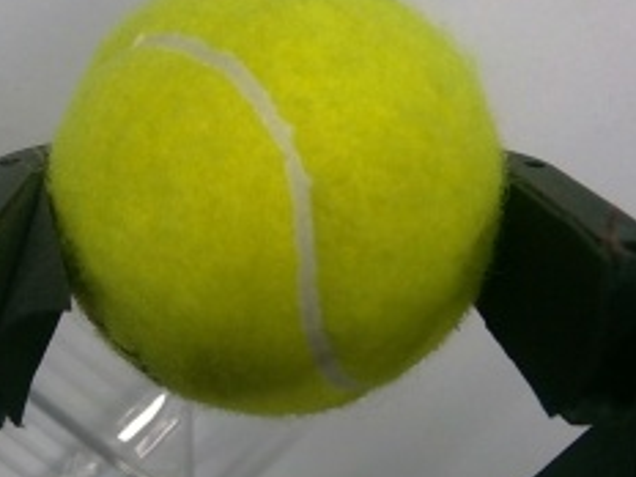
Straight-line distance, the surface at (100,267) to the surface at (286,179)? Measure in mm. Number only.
25
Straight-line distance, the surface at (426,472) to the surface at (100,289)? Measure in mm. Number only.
222
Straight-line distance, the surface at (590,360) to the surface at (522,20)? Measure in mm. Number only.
180
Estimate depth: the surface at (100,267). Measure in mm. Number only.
67
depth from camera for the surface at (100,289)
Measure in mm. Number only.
69
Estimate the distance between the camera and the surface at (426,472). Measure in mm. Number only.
259
